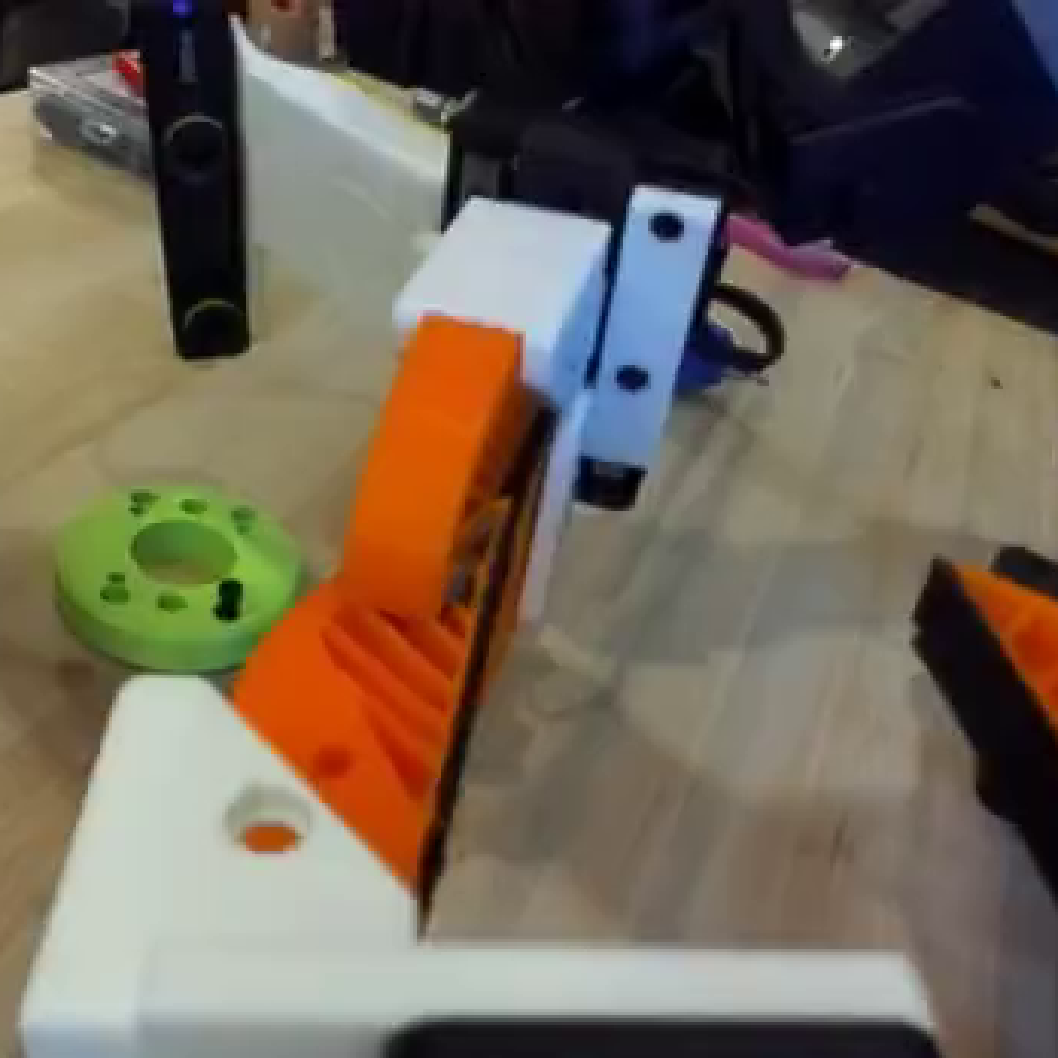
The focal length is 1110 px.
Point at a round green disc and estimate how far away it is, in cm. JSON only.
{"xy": [177, 557], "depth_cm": 42.0}
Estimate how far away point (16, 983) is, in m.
0.283
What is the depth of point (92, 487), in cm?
45.2
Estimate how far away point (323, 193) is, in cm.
32.1
